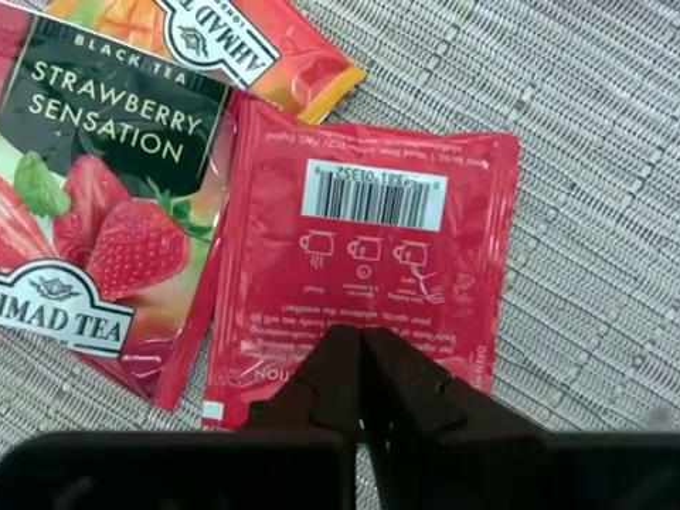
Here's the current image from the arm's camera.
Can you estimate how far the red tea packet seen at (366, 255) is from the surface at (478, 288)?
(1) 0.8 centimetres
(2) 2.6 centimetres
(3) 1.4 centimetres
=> 2
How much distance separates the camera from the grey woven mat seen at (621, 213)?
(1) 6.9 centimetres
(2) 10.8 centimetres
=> 2
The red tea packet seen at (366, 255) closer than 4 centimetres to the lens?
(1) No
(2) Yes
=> 1
